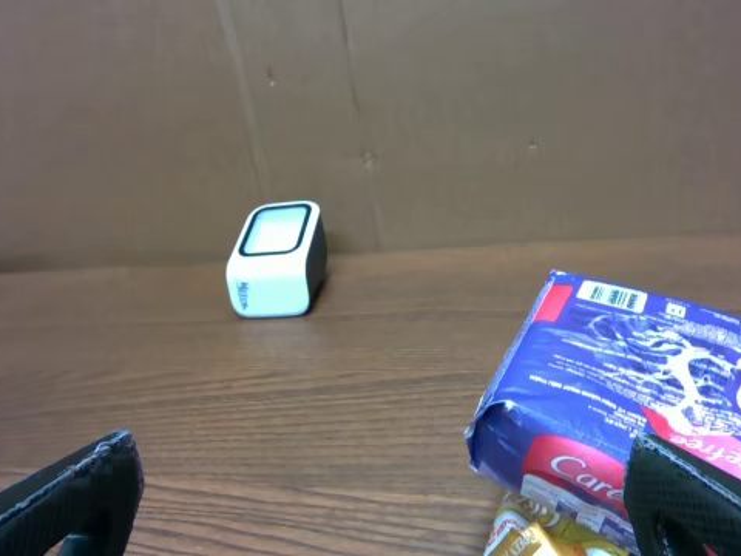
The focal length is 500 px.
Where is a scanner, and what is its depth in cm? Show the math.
Location: (278, 257)
Opposite edges: (229, 259), (326, 259)
Size in pixels = 326 - 229 = 97 px
Physical size ≈ 10.9 cm
Depth = focal length · physical size / size in pixels = 500 · 10.9 / 97 = 56.2 cm
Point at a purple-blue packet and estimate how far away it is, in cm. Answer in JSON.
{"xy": [663, 388], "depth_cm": 21.1}
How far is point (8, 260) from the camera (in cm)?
84.0
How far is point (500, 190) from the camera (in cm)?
60.5
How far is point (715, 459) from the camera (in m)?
0.185
